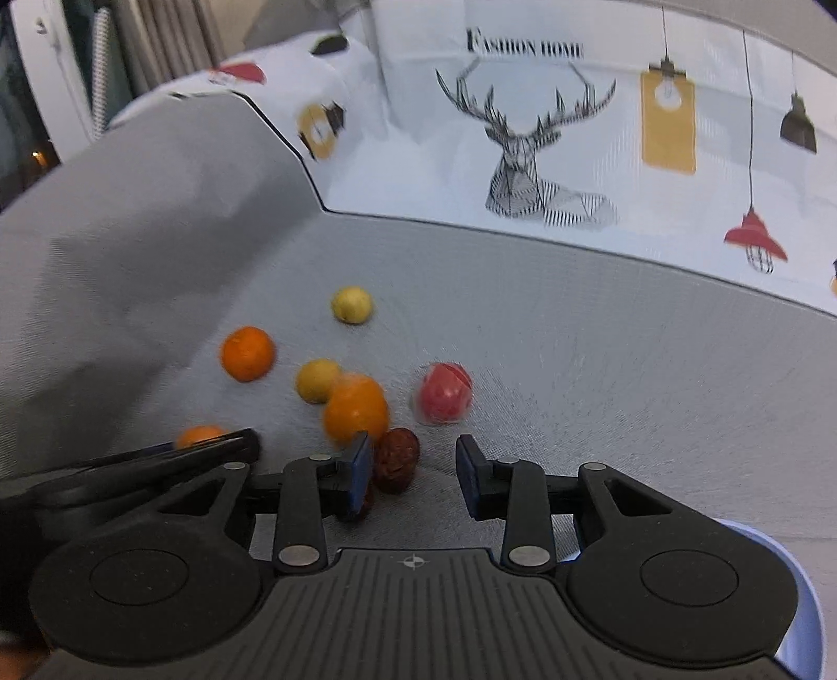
Q: Versus the grey cloth at (190,227), is the dark wrinkled date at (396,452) further right or further left in the image?
A: Right
Q: Is the red fruit at (443,400) narrow enough to grasp if the fingers open to 7 cm?
A: Yes
Q: Moving the grey cloth at (190,227) horizontally to reach the red fruit at (443,400): right or left?
A: Right
